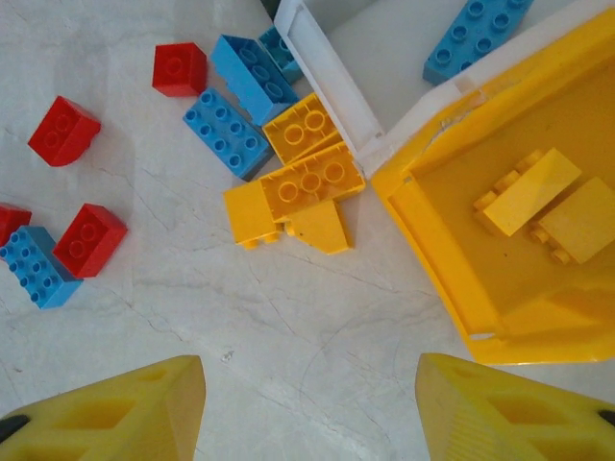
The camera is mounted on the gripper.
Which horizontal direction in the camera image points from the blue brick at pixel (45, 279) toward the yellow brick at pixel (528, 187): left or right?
right

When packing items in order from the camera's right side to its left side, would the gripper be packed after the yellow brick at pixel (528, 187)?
yes

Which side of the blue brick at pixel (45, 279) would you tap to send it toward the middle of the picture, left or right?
left

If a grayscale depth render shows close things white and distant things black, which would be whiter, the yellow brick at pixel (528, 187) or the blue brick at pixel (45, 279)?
the yellow brick

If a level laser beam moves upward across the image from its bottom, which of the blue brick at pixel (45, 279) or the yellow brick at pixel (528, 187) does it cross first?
the blue brick

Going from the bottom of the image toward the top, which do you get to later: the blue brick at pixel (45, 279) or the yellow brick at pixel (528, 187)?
the yellow brick

